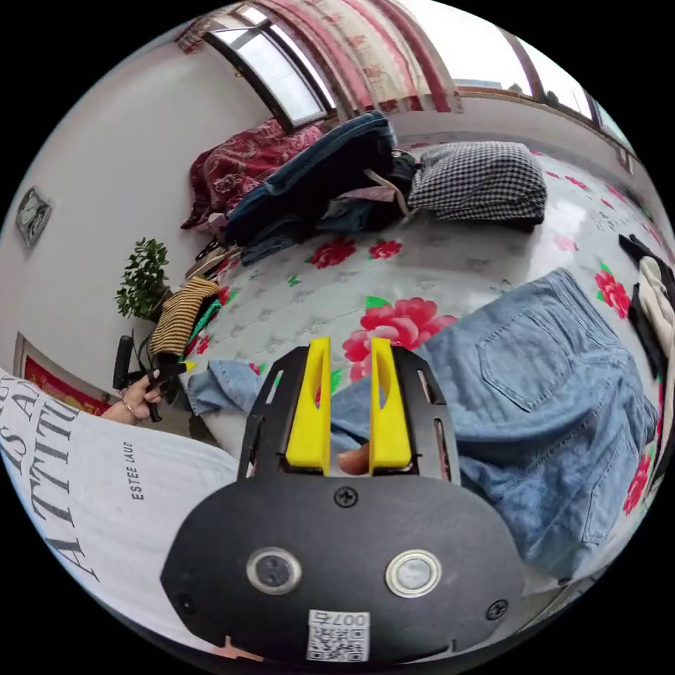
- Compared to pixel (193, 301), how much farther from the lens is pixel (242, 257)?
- around 6.8 inches
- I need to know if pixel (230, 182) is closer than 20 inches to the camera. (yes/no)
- no
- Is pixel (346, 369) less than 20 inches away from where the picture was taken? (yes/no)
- yes
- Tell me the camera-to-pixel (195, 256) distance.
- around 44.0 inches
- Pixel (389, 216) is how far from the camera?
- around 18.4 inches
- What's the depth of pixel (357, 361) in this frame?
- around 13.3 inches
